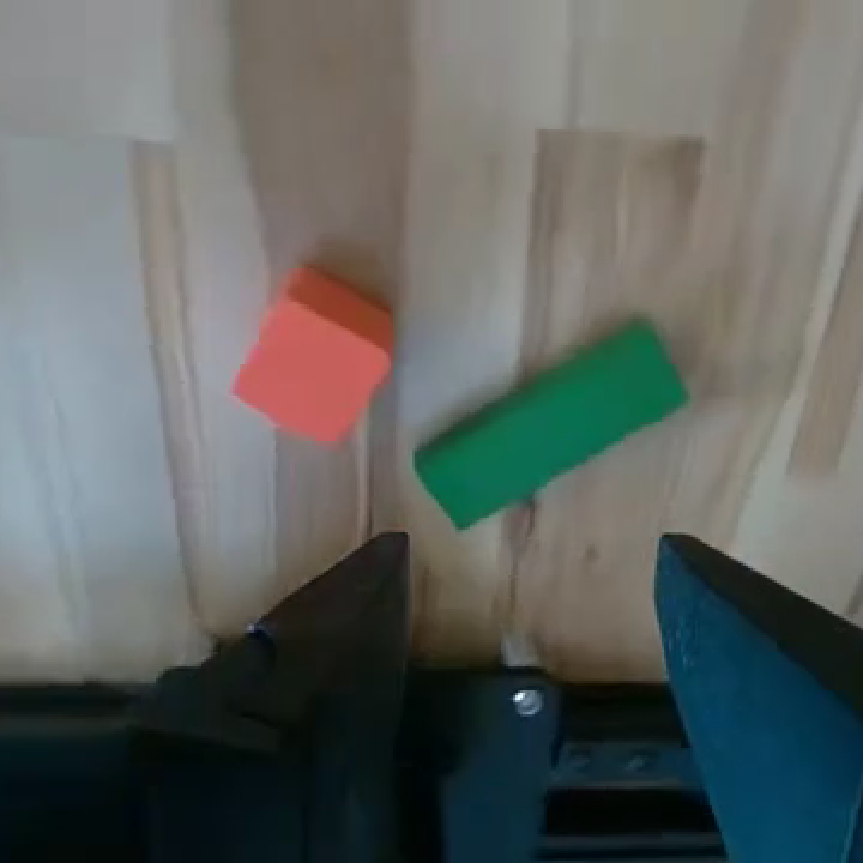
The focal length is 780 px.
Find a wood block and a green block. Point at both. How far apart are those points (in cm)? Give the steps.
Wood block: pixel (317, 360), depth ≈ 18.3 cm
Green block: pixel (610, 391), depth ≈ 21.4 cm
Difference across the image ≈ 7.4 cm
Depth difference = 21.4 - 18.3 = 3.1 cm
Distance = √(difference across the image² + depth difference²) = √(7.4² + 3.1²) = 8.0 cm
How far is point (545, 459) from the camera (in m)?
0.221
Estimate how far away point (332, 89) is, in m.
0.186
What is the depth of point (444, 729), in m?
0.250
